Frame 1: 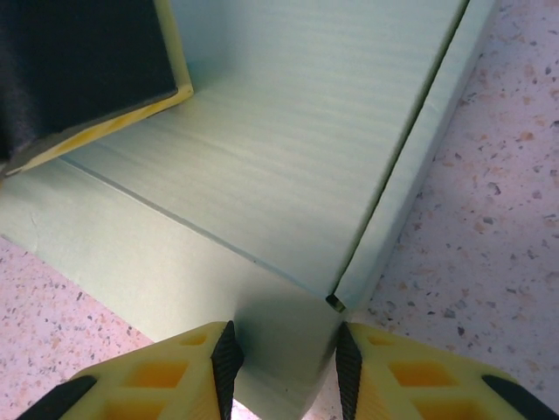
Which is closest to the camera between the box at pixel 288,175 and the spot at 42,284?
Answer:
The box at pixel 288,175
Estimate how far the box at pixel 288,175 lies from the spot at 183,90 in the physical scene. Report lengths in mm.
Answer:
36 millimeters
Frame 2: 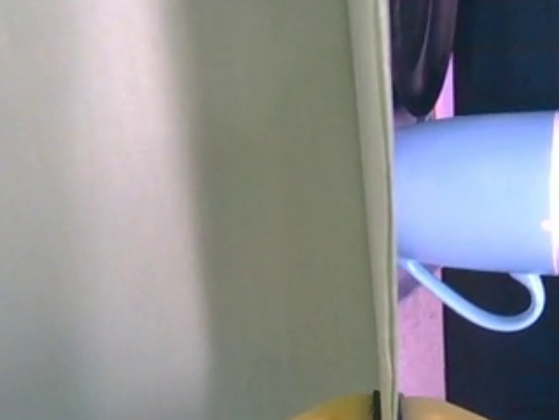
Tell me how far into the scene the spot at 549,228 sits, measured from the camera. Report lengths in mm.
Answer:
299 millimeters
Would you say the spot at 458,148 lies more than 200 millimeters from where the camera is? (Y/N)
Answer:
Y
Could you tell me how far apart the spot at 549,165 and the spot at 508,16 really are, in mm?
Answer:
251 millimeters
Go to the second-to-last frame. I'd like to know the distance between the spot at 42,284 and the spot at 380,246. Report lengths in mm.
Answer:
174 millimeters
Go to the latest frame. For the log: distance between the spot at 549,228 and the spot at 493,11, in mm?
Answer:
270 millimeters
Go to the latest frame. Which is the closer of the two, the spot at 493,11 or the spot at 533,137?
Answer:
The spot at 533,137
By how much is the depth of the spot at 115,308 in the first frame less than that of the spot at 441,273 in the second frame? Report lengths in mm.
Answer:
451 millimeters
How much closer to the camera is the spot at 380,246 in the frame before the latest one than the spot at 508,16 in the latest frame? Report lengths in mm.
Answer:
425 millimeters
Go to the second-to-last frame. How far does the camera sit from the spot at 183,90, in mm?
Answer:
91 millimeters
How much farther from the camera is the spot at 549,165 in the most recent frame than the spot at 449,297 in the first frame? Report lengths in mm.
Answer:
191 millimeters
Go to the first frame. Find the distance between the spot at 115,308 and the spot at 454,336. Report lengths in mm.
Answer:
107 millimeters
